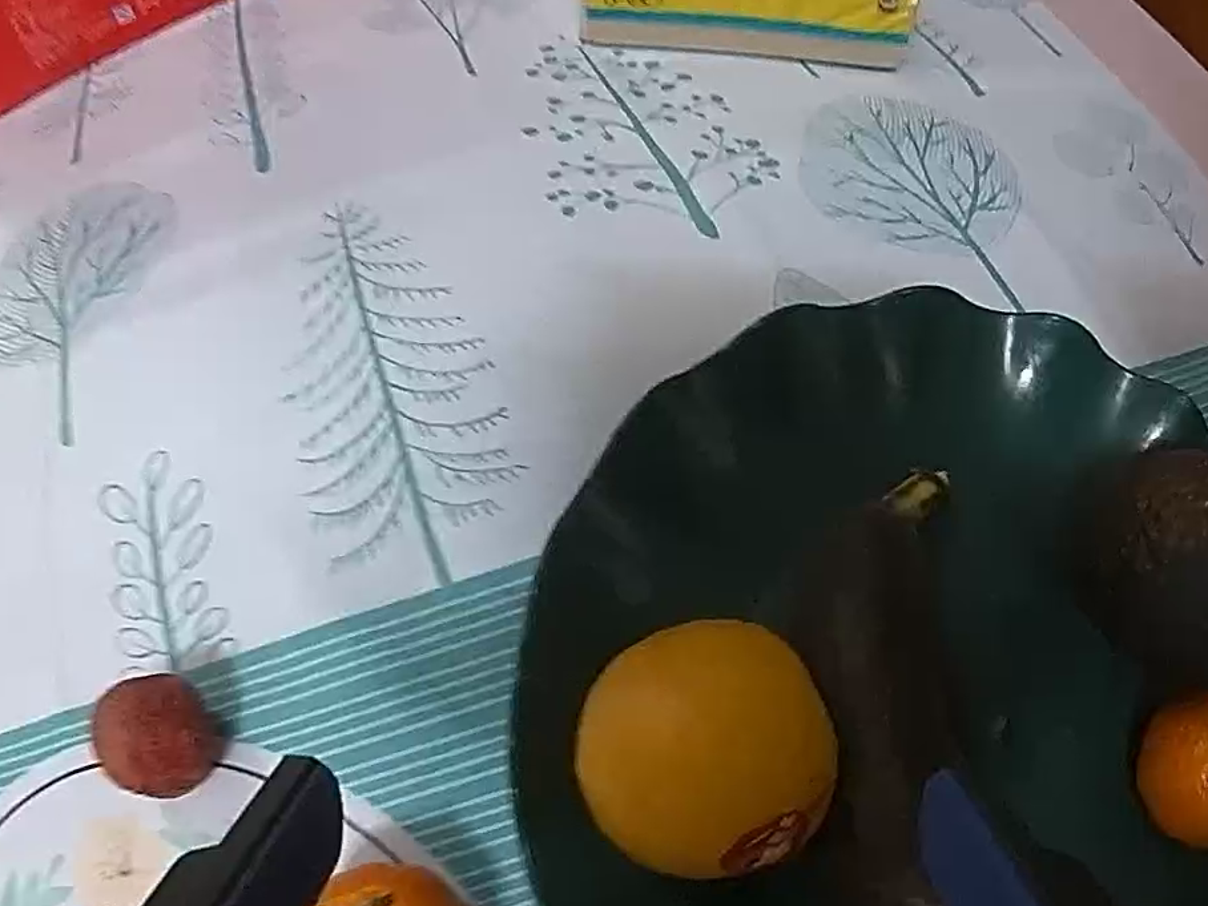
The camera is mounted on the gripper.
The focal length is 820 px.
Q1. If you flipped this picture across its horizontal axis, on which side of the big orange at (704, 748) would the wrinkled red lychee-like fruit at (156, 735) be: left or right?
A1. left

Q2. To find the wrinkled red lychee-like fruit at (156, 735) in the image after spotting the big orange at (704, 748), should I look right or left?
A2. left

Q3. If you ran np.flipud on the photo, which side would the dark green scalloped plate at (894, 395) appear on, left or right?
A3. right

